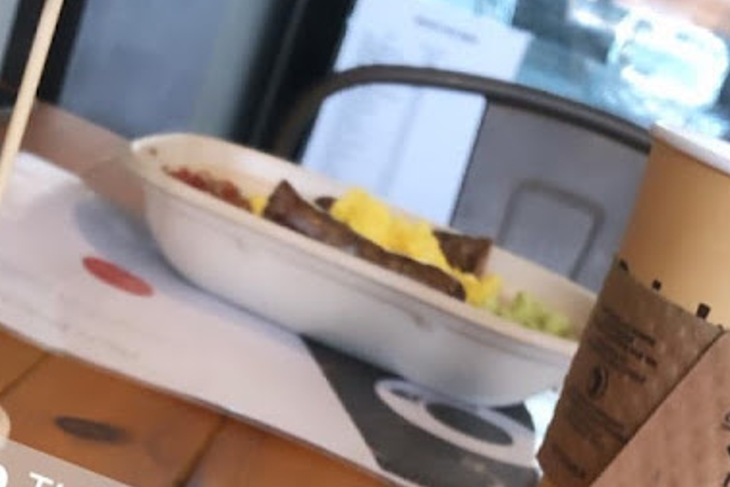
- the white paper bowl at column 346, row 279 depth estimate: 89.9 centimetres
